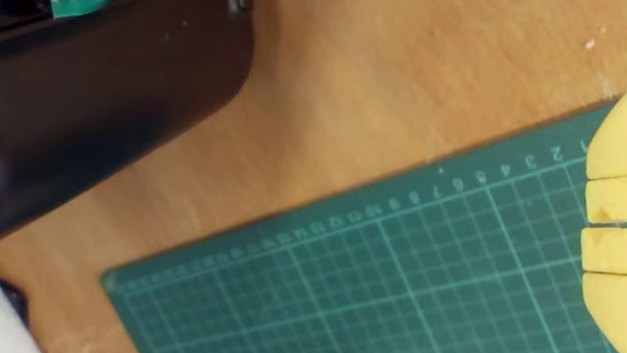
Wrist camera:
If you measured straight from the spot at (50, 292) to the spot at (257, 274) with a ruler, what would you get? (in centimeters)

That's roughly 24.2 cm.

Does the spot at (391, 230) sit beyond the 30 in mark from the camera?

nope

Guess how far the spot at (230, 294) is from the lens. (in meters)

Estimated at 0.571 m.

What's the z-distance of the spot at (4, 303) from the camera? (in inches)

26.2 in.

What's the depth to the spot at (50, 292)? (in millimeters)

It's 656 mm away.

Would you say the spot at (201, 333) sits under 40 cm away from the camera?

nope

